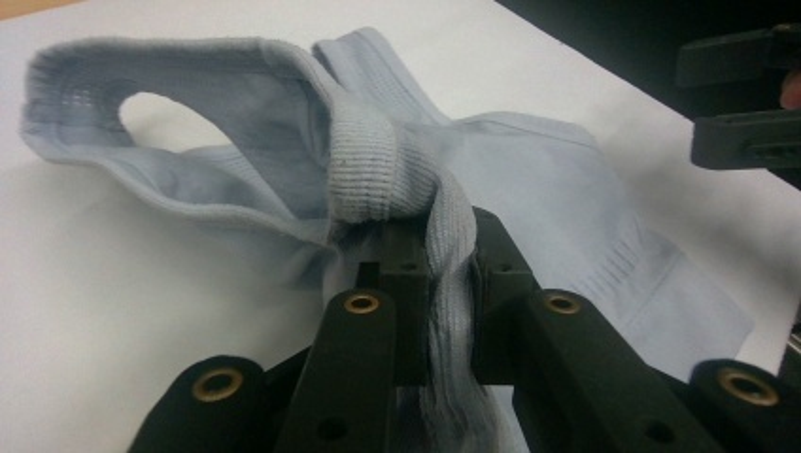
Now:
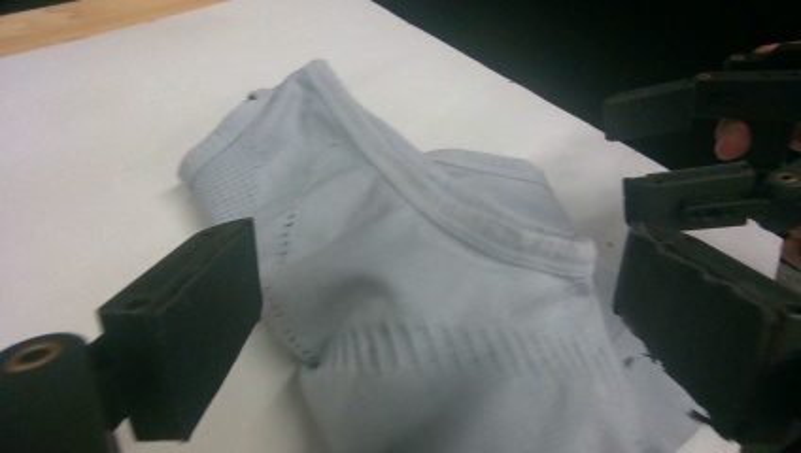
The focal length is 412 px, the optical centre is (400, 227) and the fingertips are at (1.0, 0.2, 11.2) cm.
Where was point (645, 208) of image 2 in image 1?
[712, 146]
